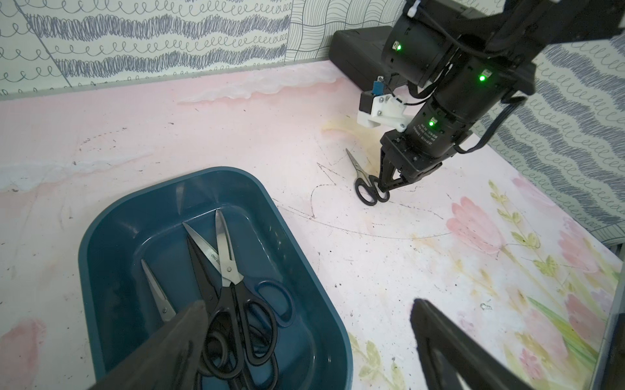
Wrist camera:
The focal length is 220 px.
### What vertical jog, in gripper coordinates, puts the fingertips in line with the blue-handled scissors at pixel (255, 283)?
0.112 m down.

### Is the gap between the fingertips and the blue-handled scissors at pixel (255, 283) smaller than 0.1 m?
No.

